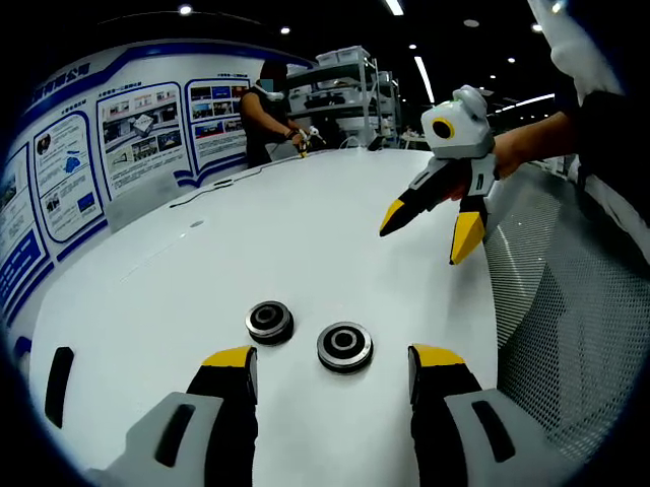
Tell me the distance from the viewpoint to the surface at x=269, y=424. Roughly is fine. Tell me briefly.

The depth is 11 centimetres.

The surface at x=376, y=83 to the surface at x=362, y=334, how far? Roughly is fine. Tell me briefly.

Just about 299 centimetres.

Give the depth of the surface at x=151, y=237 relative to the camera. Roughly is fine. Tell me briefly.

Somewhere near 45 centimetres.

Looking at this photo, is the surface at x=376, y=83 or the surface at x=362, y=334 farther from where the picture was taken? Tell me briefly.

Farther: the surface at x=376, y=83

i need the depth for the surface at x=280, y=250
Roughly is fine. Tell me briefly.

Estimated at 32 centimetres.

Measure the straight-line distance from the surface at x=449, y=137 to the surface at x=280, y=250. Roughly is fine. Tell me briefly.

Around 27 centimetres, point to point.

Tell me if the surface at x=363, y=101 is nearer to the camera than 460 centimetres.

yes

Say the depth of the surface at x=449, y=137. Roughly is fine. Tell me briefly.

I'd say 18 centimetres.

